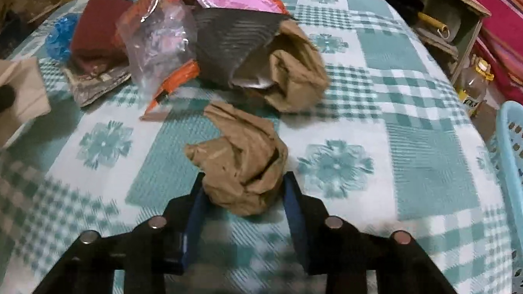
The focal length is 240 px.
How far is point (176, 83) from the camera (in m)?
0.14
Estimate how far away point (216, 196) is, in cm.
9.8
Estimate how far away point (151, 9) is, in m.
0.15
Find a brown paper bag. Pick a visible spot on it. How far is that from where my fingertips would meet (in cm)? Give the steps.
Where the fingertips would meet: at (246, 181), depth: about 12.9 cm
Brown paper bag: at (242, 164), depth: about 9.7 cm
Ahead = object depth - fingertip depth = 9.7 - 12.9 = -3.2 cm
Right of the fingertips: about -0.2 cm
Down from the fingertips: about -1.6 cm
Total distance = sqrt(ahead^2 + right^2 + down^2) = sqrt((-3.2)^2 + (-0.2)^2 + (-1.6)^2) = 3.6 cm
